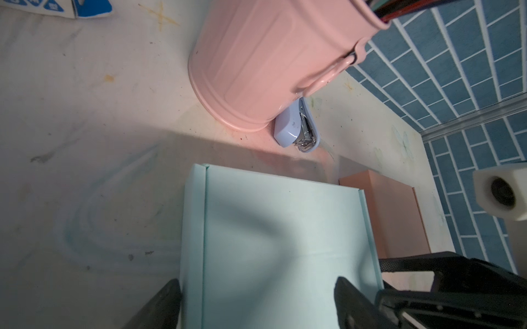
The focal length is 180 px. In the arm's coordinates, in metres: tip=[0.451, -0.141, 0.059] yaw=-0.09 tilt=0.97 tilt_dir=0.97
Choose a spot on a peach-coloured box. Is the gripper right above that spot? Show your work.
Peach-coloured box: pixel (390, 213)
Going straight down, the gripper lands at: (250, 286)
Gap right in the image ≈ 0.205 m
Gap up in the image ≈ 0.055 m
Image right, in the arm's axes = (cos(yaw), sin(yaw)) = (cos(-0.09), sin(-0.09)) = (0.996, -0.090)
Image up, in the arm's axes = (-sin(yaw), cos(yaw)) = (0.090, 0.996)
Move = gap right × image right + gap up × image up = 0.205 × (0.996, -0.090) + 0.055 × (0.090, 0.996) = (0.209, 0.036) m
Target = tip + move = (0.451, -0.141) + (0.209, 0.036) = (0.660, -0.105) m
Length of the move = √(0.209² + 0.036²) = 0.212 m
Lined up (within 0.02 m)? 0.212 ≥ 0.02, so no
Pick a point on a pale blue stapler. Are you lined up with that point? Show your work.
Pale blue stapler: pixel (296, 128)
Going straight down, the gripper lands at: (250, 286)
Gap right in the image ≈ 0.063 m
Gap up in the image ≈ 0.122 m
Image right, in the arm's axes = (cos(yaw), sin(yaw)) = (cos(-0.09), sin(-0.09)) = (0.996, -0.090)
Image up, in the arm's axes = (-sin(yaw), cos(yaw)) = (0.090, 0.996)
Move = gap right × image right + gap up × image up = 0.063 × (0.996, -0.090) + 0.122 × (0.090, 0.996) = (0.074, 0.116) m
Target = tip + move = (0.451, -0.141) + (0.074, 0.116) = (0.525, -0.025) m
Length of the move = √(0.074² + 0.116²) = 0.138 m
Lined up (within 0.02 m)? 0.138 ≥ 0.02, so no
